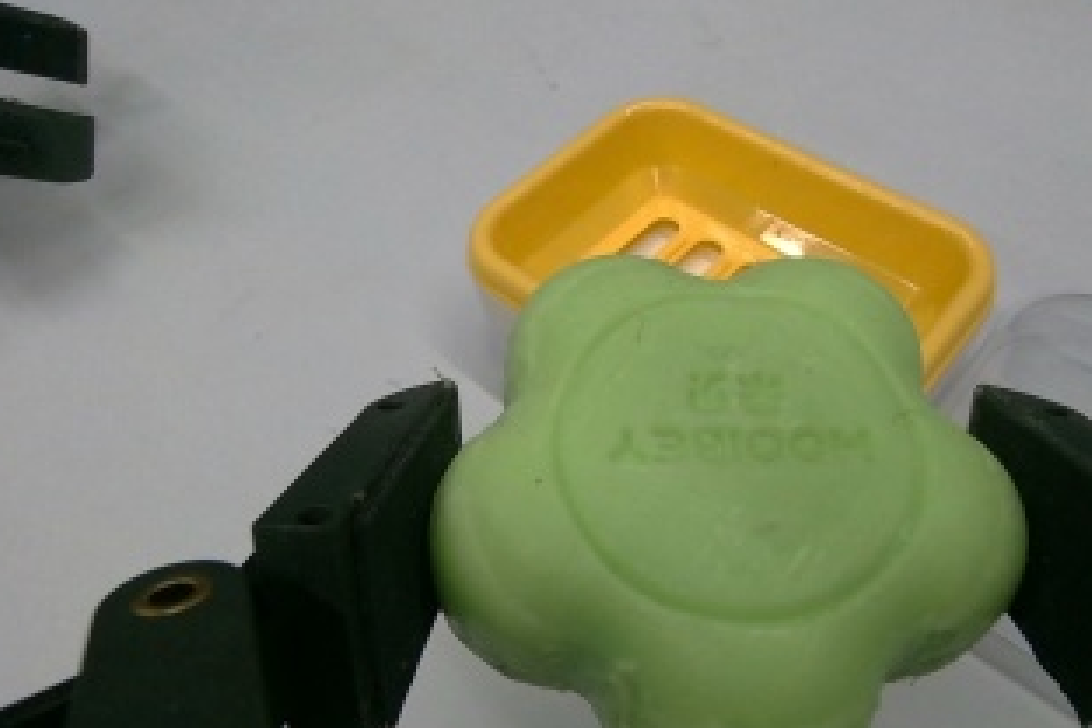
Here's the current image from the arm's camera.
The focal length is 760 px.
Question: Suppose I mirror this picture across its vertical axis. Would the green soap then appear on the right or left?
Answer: Left

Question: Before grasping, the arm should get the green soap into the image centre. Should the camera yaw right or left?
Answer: Right

